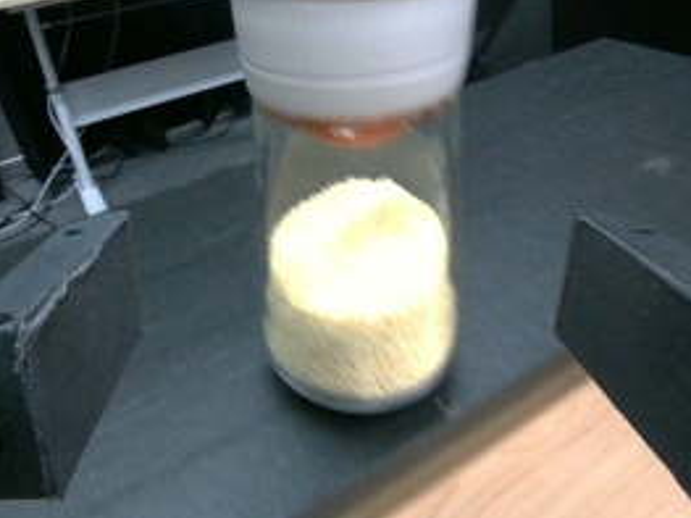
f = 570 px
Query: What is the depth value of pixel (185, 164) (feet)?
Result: 6.9
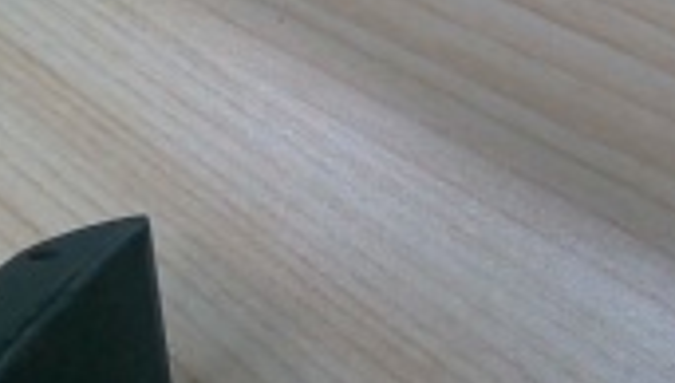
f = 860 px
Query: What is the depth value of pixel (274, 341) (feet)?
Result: 0.3
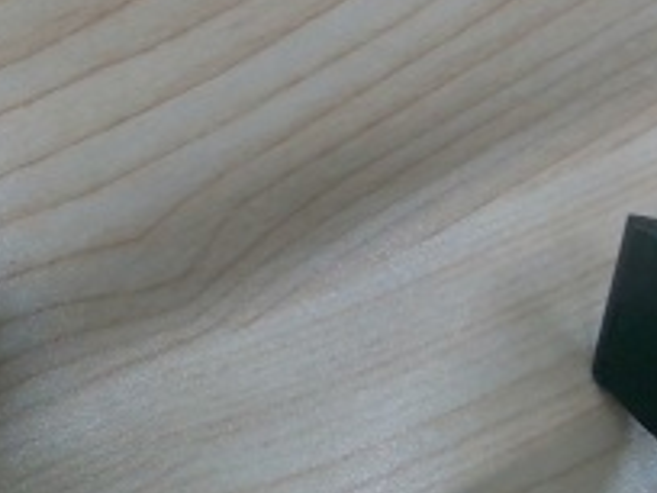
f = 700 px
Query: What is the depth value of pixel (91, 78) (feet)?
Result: 0.4
